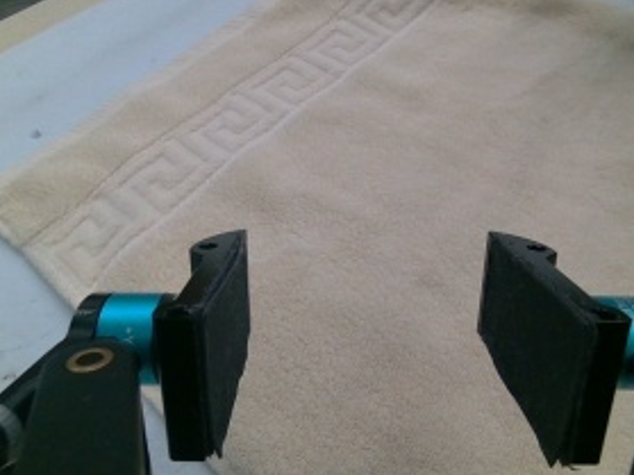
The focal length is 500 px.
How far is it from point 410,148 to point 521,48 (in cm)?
11.5

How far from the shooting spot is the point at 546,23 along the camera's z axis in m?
0.32

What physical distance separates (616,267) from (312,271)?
0.13 meters

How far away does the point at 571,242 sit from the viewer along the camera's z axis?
8.37 inches

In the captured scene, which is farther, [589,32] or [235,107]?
[589,32]

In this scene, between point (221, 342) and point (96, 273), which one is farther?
point (96, 273)

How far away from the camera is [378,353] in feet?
0.61

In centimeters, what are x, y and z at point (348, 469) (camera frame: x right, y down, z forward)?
(1.1, 7.7, 16.1)

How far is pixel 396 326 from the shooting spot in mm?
192

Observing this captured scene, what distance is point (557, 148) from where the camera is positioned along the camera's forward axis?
24.7 cm

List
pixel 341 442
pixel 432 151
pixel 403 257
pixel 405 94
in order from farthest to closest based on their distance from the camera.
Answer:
pixel 405 94, pixel 432 151, pixel 403 257, pixel 341 442

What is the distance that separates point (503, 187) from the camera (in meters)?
0.23

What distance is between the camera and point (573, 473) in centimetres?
15.7

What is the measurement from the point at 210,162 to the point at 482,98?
15.2 cm

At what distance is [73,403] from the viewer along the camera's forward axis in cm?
6.1

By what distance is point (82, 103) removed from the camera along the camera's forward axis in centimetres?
28.4

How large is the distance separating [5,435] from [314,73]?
261mm

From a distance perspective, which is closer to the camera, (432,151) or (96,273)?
(96,273)

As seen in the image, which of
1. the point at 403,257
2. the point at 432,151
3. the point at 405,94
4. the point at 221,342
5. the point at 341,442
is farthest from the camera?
the point at 405,94

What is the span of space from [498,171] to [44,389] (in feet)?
0.73

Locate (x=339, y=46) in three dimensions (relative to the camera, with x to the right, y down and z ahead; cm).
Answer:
(1.4, -11.9, 30.9)

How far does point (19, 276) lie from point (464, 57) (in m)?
0.27

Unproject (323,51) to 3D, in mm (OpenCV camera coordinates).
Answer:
(4, -115, 306)
